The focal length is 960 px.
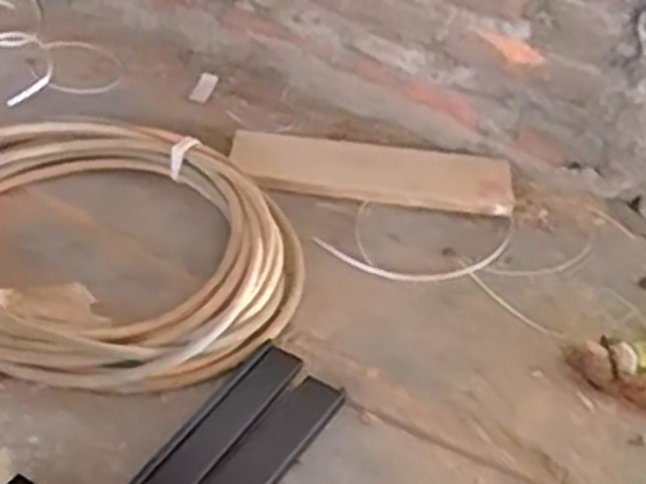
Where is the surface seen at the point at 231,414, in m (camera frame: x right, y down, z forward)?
(-0.087, 0.165, 0.914)

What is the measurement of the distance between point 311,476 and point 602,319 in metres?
0.400

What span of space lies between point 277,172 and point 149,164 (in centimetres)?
16.6

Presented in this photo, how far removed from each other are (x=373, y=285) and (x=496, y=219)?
194mm

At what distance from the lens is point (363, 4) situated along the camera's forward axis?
4.225 ft

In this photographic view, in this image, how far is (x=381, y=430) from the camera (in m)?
0.938

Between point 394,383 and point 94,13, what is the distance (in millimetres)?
809

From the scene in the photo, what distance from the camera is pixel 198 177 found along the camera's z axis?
1.160 m

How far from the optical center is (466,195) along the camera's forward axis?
1.218 metres

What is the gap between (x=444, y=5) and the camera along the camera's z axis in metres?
1.244

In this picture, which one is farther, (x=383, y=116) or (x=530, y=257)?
(x=383, y=116)

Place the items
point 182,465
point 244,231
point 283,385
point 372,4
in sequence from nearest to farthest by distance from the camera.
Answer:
point 182,465
point 283,385
point 244,231
point 372,4

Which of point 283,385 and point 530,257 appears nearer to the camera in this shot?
point 283,385

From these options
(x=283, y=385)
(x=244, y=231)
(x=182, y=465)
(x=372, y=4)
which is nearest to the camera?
(x=182, y=465)

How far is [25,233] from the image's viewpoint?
1095 mm

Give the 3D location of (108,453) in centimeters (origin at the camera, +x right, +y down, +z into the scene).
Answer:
(-20.0, 19.8, 87.8)

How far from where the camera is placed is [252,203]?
111.5cm

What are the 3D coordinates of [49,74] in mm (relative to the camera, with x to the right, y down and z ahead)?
(-376, -232, 1305)

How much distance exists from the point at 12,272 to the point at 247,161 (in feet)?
1.092

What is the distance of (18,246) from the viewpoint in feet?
3.553

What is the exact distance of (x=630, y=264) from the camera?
1.187m

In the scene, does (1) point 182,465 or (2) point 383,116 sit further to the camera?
(2) point 383,116

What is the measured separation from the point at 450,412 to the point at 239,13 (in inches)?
26.33
